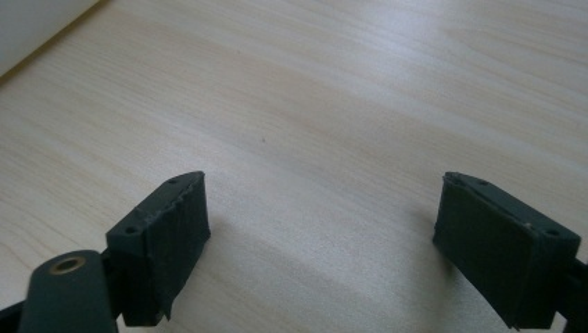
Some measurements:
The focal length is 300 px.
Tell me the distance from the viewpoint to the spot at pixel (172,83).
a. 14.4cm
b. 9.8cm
a. 14.4cm

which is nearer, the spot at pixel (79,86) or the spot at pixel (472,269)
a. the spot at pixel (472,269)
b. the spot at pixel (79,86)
a. the spot at pixel (472,269)

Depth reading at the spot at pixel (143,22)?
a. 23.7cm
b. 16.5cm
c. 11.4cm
b. 16.5cm

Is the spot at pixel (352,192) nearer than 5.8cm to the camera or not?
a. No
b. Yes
a. No

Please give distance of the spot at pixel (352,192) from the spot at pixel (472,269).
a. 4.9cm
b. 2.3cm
a. 4.9cm

